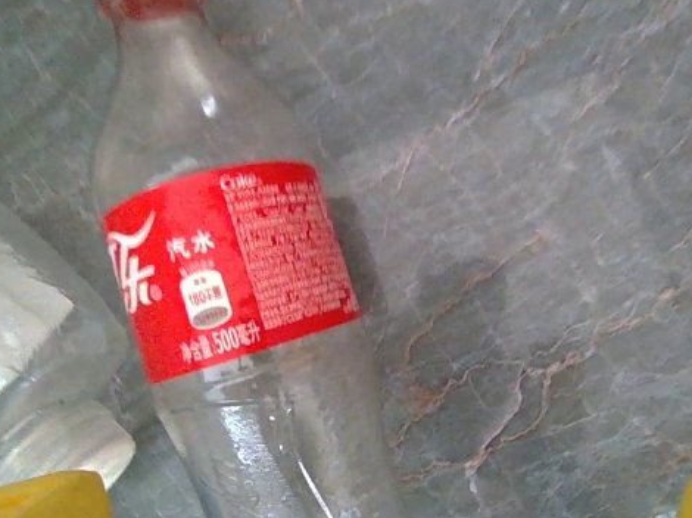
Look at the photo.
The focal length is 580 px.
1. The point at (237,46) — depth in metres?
It's 0.207 m away.
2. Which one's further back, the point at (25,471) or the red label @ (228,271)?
The more distant is the point at (25,471).
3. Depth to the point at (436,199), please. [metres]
Its depth is about 0.191 m.
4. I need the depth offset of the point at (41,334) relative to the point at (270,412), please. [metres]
The point at (41,334) is 0.030 m farther back.
